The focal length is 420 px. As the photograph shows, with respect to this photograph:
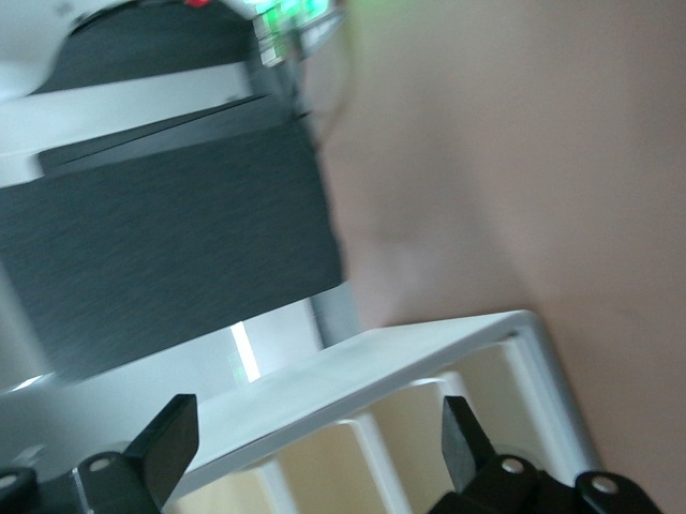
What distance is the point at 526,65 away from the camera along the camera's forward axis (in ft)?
0.854

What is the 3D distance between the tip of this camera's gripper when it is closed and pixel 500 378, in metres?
0.203

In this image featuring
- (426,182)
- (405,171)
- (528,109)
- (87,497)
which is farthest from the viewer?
(405,171)

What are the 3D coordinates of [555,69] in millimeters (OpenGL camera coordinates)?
(123, 113, -242)

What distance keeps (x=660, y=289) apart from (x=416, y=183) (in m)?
0.243

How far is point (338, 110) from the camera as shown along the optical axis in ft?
1.798

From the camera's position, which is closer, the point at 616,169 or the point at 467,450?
the point at 467,450

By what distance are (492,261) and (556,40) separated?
0.566ft

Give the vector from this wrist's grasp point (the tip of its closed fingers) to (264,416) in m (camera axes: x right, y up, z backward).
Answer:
(-0.051, -0.053, -0.146)

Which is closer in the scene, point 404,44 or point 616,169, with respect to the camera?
point 616,169

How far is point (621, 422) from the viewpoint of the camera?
0.915 ft

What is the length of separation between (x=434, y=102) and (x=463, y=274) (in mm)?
159

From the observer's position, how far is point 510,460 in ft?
0.349

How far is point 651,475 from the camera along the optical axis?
0.886 ft

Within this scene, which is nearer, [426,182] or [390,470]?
[390,470]

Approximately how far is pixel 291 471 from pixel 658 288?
0.789ft

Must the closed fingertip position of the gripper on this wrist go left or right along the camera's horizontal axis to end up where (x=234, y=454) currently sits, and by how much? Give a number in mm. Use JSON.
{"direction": "left", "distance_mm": 56}

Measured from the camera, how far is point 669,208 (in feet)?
0.685

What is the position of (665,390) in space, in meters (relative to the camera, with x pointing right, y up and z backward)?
(0.187, -0.076, -0.242)

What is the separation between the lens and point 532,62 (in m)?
0.255

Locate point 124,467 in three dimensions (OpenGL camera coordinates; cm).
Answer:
(-5.6, -5.2, -10.4)

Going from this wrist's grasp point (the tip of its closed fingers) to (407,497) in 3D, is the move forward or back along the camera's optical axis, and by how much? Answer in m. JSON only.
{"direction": "forward", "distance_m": 0.115}

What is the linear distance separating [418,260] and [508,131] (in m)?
0.206

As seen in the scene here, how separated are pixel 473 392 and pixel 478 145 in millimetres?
188

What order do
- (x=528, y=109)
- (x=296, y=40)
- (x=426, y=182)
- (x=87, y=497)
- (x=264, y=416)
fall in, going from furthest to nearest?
1. (x=296, y=40)
2. (x=426, y=182)
3. (x=264, y=416)
4. (x=528, y=109)
5. (x=87, y=497)

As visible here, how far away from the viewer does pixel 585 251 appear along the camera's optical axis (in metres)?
0.263

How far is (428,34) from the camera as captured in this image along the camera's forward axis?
0.336 metres
